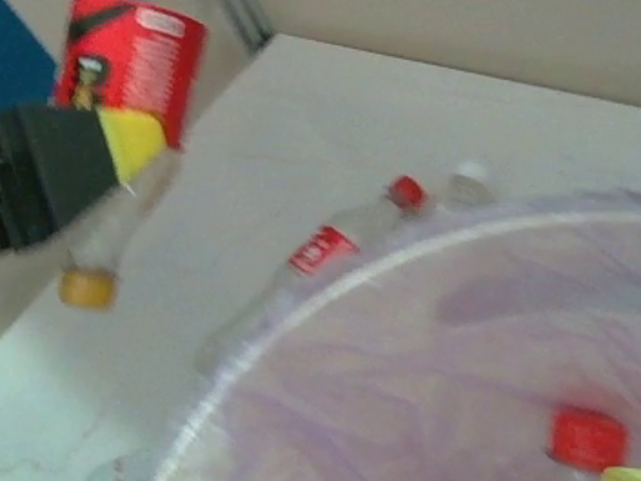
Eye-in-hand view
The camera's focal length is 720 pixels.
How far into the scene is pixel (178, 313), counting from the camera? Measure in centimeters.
68.8 centimeters
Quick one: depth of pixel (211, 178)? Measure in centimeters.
79.3 centimeters
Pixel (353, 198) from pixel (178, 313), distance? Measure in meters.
0.202 meters
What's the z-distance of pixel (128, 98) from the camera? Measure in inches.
13.1 inches
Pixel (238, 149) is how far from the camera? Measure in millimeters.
803 millimeters
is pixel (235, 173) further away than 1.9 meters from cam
No
